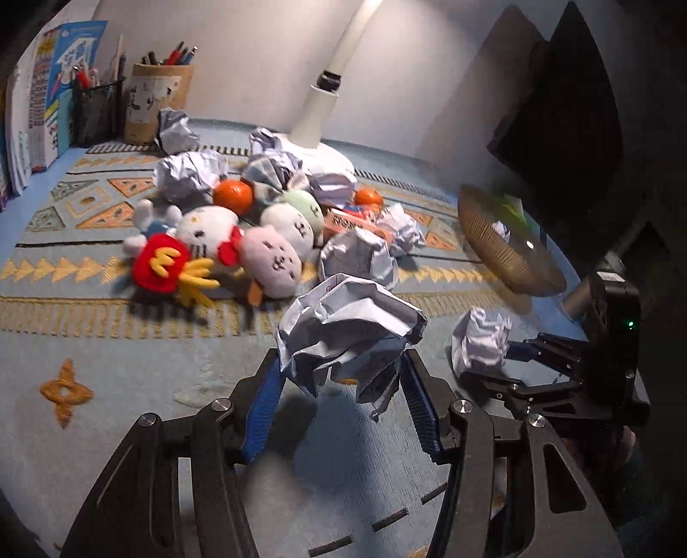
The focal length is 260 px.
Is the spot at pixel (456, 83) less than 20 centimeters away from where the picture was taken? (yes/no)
No
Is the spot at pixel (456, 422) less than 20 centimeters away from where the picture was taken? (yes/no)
Yes
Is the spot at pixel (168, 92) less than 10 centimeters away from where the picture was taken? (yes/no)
No
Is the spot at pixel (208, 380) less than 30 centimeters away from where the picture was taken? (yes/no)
Yes
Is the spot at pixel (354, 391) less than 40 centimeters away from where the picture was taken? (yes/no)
Yes
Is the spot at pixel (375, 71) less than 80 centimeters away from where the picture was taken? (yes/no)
Yes
